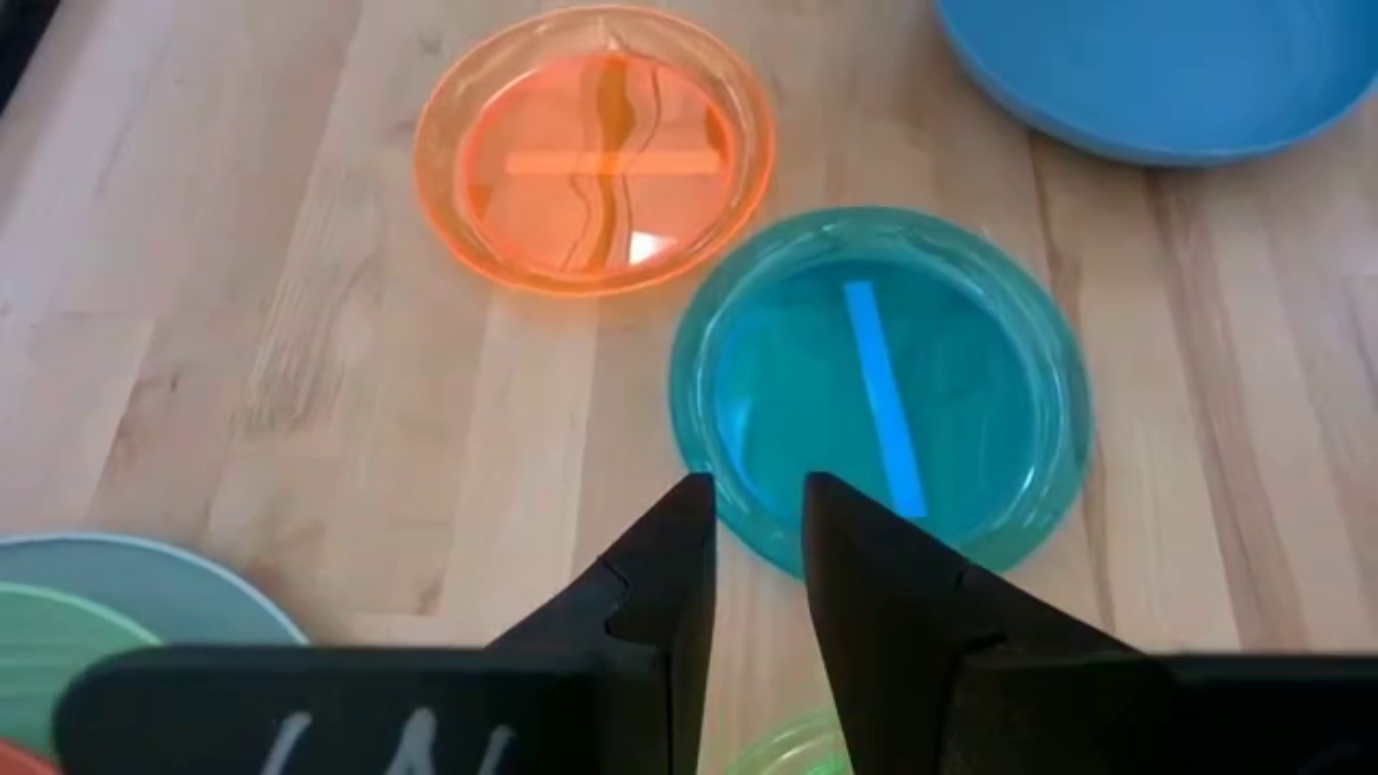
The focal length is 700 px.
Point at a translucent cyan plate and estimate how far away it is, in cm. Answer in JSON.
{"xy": [877, 356], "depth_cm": 27.8}
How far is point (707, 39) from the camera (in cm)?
33.7
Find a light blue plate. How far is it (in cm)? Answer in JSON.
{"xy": [1165, 82], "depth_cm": 32.1}
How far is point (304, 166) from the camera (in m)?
0.319
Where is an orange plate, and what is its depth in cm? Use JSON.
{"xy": [595, 136], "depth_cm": 32.1}
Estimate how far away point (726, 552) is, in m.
0.253
